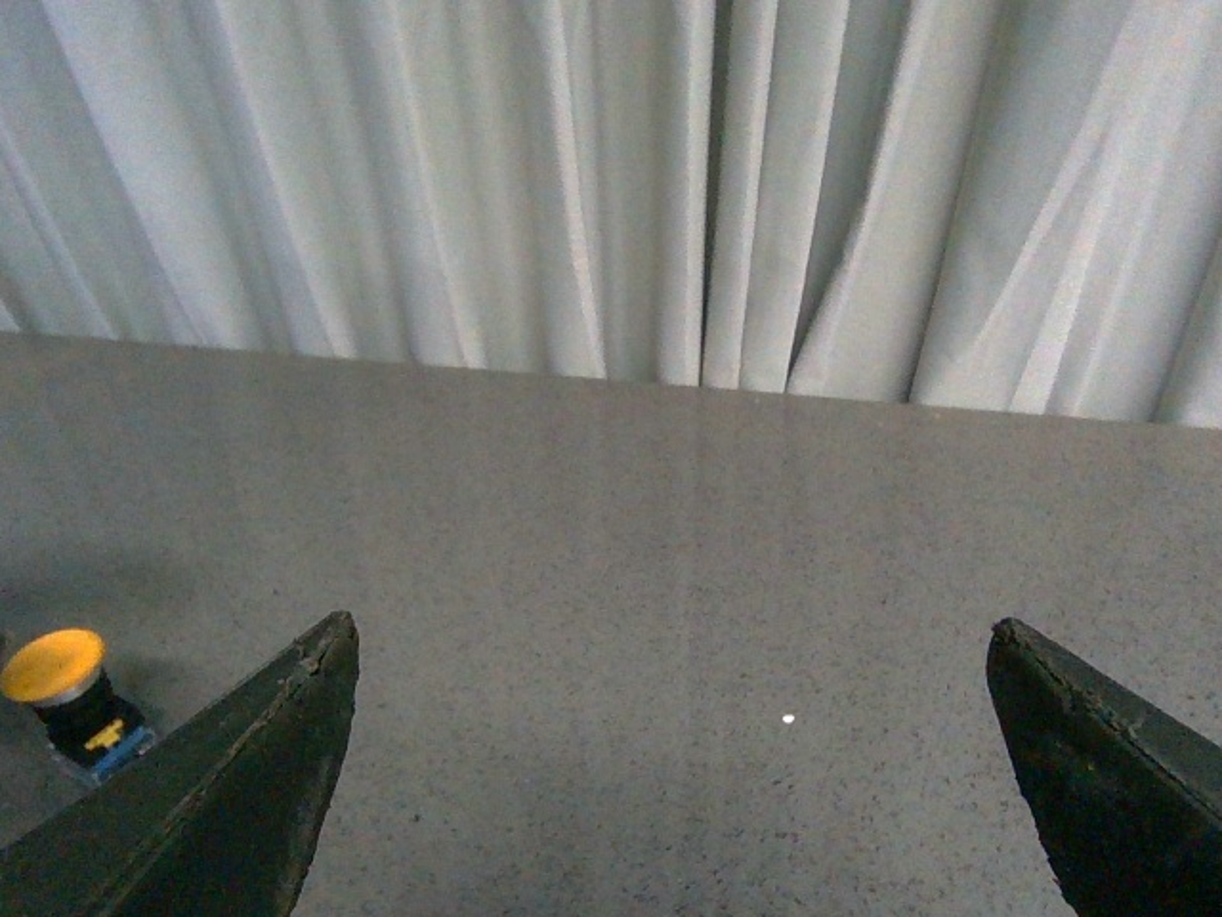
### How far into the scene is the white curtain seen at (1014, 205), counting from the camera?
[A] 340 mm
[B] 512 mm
B

